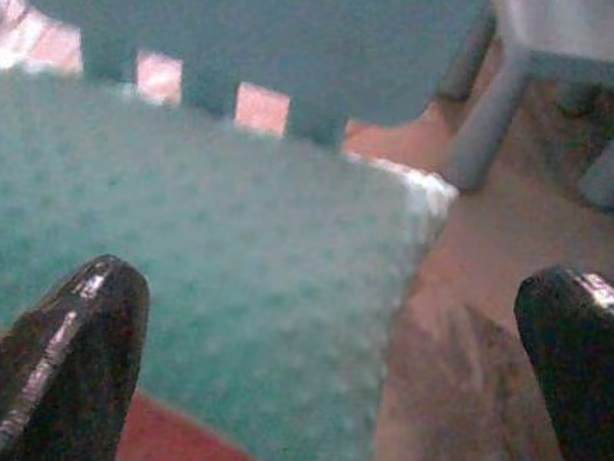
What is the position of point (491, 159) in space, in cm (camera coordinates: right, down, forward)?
(32.2, -12.4, 101.0)

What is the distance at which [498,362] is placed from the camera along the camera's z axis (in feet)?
2.869

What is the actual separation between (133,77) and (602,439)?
0.482 metres

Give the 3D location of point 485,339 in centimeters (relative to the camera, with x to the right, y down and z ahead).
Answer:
(27.9, 17.2, 89.3)

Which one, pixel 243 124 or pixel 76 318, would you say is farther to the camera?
pixel 243 124

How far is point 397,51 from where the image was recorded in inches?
15.38

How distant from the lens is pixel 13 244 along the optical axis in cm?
32.6

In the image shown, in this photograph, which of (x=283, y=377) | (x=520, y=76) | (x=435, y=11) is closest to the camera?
(x=283, y=377)

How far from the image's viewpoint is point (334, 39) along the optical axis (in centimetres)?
39.9

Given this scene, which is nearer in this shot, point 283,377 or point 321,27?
point 283,377

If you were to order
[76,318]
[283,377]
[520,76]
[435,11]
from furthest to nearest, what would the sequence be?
[520,76] → [435,11] → [283,377] → [76,318]

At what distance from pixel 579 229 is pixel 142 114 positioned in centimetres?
88.0

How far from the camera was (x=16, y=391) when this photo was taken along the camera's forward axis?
0.195 feet

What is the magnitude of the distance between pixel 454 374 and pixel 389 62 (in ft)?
1.934

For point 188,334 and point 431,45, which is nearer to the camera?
point 188,334

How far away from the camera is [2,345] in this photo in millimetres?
67

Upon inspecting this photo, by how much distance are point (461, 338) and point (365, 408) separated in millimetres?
618

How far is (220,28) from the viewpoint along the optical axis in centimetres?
41.9

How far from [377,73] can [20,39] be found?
3.423 feet

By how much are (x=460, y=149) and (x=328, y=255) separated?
0.742 meters

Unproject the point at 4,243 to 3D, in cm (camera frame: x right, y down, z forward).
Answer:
(-17.7, 0.8, 32.7)

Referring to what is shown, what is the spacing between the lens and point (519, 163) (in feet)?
3.683

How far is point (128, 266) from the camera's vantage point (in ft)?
0.299
